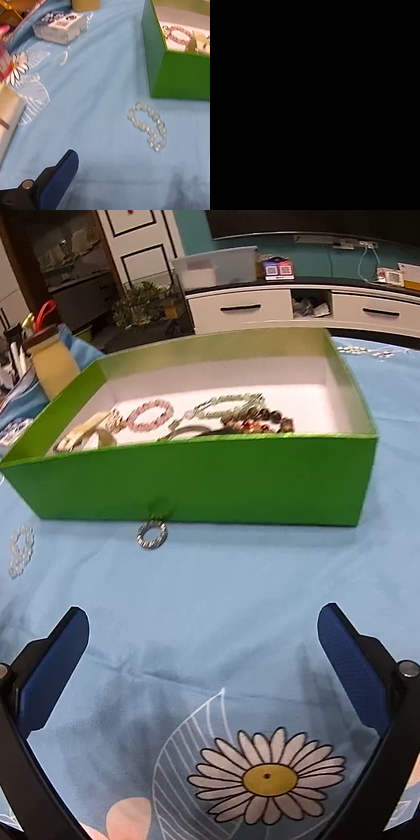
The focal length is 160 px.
From the viewpoint, point [113, 137] is farther than point [52, 201] by approximately 0.085 metres.
Between point [76, 115] and point [59, 12], the one that lies farther from the camera is point [59, 12].
The real-world distance between the green box seen at [209, 81] and point [59, 12] is approximately 0.271 metres.
The 3D distance between point [188, 144] and point [63, 164] comes to 0.126 metres.
